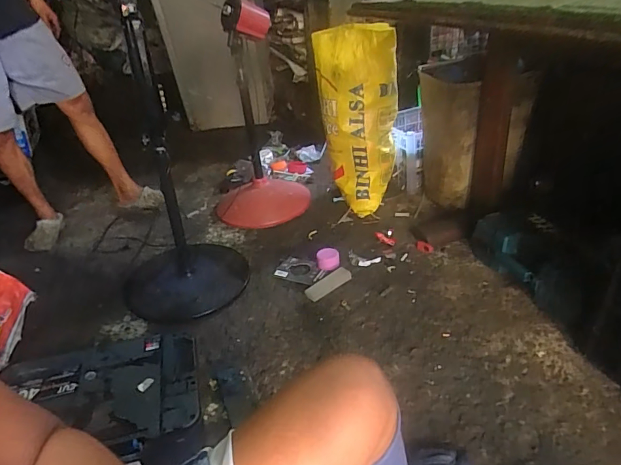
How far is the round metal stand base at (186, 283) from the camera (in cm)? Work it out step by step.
Edges: (125, 299), (248, 265)
Actual size ≈ 41.9 cm
Size in the image = √((248 - 125)² + (299 - 265)²) = 128 px
Focal length ≈ 430 px
Depth = focal length × actual size / size in the image = 430 × 41.9 / 128 = 140.8 cm
